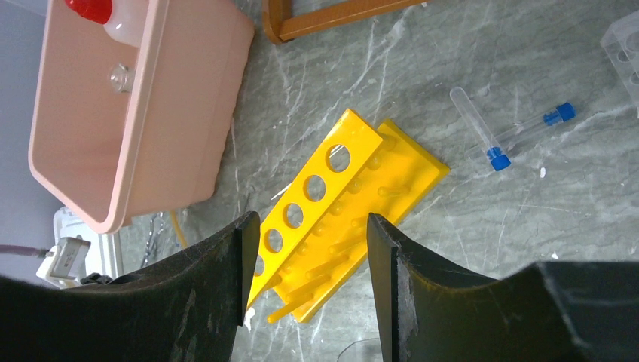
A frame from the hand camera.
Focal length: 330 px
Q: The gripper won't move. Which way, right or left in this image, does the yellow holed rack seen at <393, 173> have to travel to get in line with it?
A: Left
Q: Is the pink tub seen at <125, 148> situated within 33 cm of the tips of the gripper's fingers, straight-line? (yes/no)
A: Yes
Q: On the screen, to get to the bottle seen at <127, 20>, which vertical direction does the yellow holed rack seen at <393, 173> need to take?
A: Up
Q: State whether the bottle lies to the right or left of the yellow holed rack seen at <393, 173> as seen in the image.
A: Left
